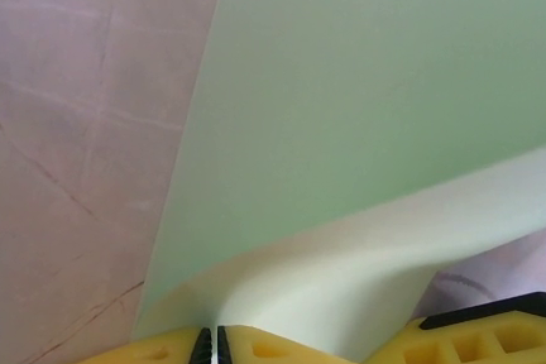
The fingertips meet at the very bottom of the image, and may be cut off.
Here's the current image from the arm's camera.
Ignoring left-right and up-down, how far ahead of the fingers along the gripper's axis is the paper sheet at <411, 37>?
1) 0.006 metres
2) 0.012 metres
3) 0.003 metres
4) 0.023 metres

4)

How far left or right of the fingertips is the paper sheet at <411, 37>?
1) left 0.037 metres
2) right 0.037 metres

2)

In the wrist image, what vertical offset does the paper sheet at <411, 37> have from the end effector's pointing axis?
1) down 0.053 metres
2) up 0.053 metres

2)

